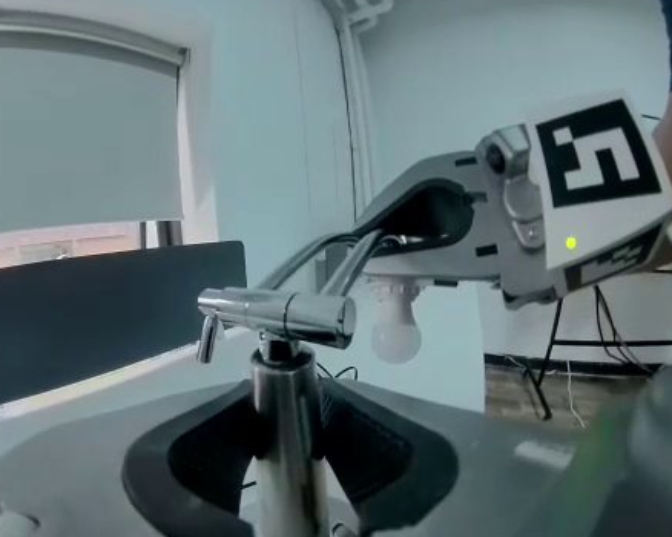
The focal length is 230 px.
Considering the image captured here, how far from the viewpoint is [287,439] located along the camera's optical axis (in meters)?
0.085

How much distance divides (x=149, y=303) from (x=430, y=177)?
0.526 meters

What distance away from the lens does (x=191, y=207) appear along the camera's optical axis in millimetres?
650

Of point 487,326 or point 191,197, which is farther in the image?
point 487,326

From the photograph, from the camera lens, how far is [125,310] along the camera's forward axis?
13.34 inches

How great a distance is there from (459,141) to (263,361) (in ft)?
6.071

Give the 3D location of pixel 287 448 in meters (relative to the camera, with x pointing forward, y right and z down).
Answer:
(0.085, -0.018, 0.080)

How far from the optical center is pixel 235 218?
671 millimetres

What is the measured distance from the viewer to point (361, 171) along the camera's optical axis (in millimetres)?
1483

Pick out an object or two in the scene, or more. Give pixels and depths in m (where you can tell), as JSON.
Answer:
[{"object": "cross joint", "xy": [273, 315], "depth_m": 0.079}, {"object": "white bulb", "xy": [398, 330]}]

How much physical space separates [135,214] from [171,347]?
426mm

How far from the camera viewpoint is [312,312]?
0.251 ft

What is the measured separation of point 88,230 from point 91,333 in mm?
619

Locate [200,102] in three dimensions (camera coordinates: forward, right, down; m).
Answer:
(0.567, -0.415, -0.545)

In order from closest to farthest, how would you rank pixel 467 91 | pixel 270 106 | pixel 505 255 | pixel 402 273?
1. pixel 505 255
2. pixel 402 273
3. pixel 270 106
4. pixel 467 91

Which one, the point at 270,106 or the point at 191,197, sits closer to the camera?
the point at 191,197

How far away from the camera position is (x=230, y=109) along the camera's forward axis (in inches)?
24.82

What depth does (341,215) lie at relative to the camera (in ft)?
4.432
